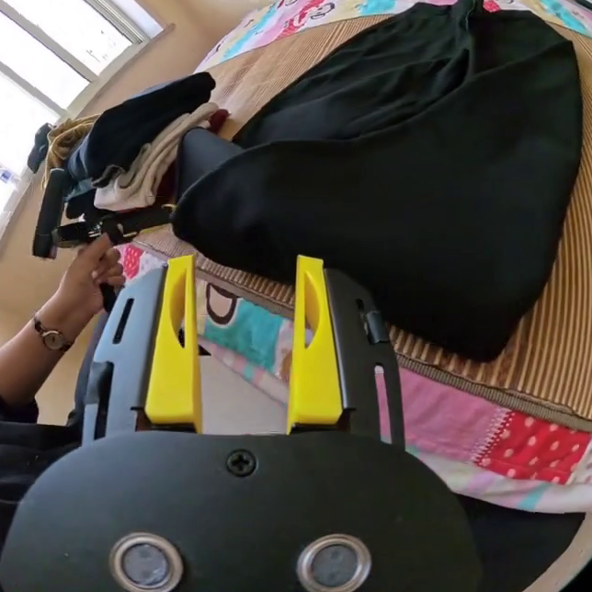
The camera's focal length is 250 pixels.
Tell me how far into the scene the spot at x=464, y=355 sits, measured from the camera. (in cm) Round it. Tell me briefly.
21 centimetres.

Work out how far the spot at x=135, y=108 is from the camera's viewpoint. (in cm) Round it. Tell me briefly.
The camera is 36 centimetres from the spot at x=135, y=108.

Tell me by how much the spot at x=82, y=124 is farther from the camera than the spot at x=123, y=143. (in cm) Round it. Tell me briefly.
by 6 centimetres

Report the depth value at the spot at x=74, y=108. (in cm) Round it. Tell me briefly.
The camera is 90 centimetres from the spot at x=74, y=108.

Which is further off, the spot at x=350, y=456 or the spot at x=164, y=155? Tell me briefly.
The spot at x=164, y=155 is further away.

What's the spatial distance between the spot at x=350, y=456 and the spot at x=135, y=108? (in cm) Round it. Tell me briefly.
Around 62 centimetres.

